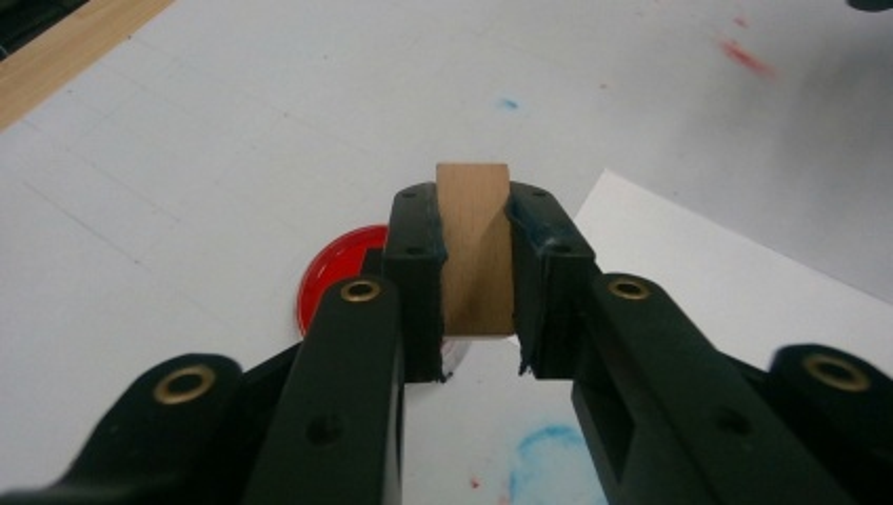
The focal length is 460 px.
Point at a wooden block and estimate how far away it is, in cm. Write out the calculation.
Location: (472, 184)
Endpoints: (472, 166), (478, 336)
Apparent size = √((478 − 472)² + (336 − 166)²) = 170 px
True size ≈ 3.7 cm
Distance from the camera = focal length × true size / apparent size = 460 × 3.7 / 170 = 10.0 cm
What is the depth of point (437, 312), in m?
0.082
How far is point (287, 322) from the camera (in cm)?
22.2
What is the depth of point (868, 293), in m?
0.214
